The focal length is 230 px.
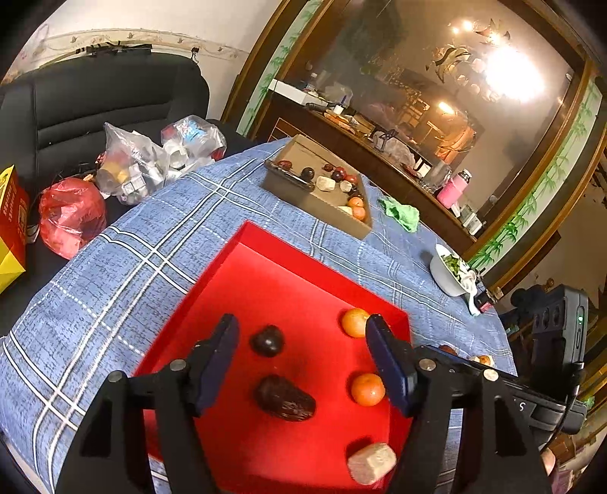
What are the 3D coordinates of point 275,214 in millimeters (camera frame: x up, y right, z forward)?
(60, -40, 336)

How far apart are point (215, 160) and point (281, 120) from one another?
40.5cm

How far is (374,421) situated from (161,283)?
0.793 ft

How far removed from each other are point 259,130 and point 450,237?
1069 mm

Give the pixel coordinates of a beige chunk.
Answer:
[371, 458]

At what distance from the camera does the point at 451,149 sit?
84.7 cm

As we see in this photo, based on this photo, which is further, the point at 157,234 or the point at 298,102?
the point at 298,102

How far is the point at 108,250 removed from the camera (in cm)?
15.7

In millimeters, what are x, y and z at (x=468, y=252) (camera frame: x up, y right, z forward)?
(15, 742, 852)

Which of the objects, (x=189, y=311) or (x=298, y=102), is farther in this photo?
(x=298, y=102)

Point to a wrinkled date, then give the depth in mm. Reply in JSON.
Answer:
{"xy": [284, 397], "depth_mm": 144}

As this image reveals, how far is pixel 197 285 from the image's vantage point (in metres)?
0.171

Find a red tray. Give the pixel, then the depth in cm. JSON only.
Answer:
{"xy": [235, 288], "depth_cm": 21.9}

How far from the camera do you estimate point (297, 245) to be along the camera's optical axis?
307 millimetres

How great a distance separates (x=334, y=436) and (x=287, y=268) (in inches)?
7.41

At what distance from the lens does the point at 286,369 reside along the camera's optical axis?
0.616 feet

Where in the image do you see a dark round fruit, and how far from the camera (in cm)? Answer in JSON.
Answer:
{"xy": [267, 341], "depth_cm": 17.9}

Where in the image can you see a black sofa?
(95,106)

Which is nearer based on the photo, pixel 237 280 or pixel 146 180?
pixel 237 280

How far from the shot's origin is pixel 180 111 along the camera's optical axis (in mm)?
809

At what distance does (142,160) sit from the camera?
1.764 ft

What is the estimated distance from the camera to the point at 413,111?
849 millimetres
